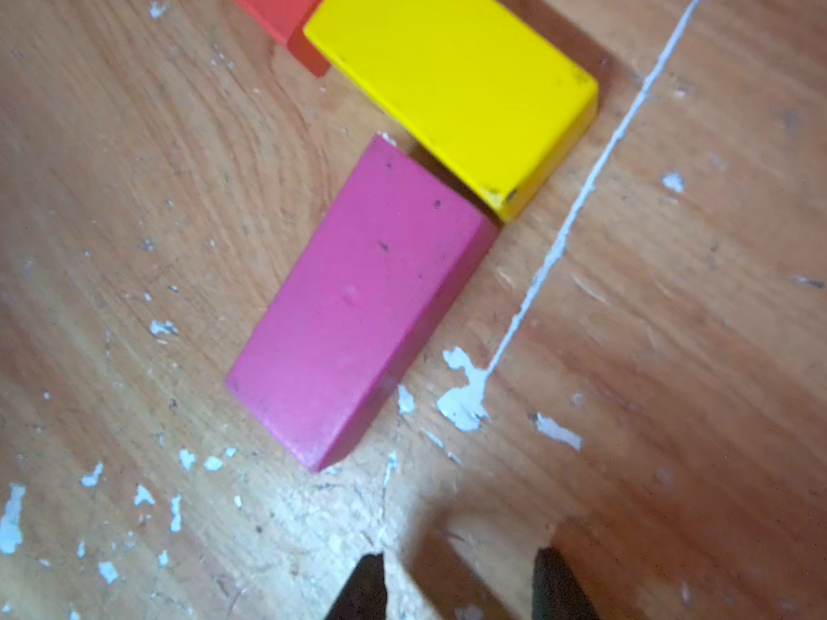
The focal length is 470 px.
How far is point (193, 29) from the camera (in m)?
0.128
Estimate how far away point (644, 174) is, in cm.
9.6
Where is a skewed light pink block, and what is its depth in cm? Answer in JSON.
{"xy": [398, 246], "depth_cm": 9.2}
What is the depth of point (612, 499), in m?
0.096
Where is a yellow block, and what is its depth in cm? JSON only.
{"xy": [486, 92], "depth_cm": 9.0}
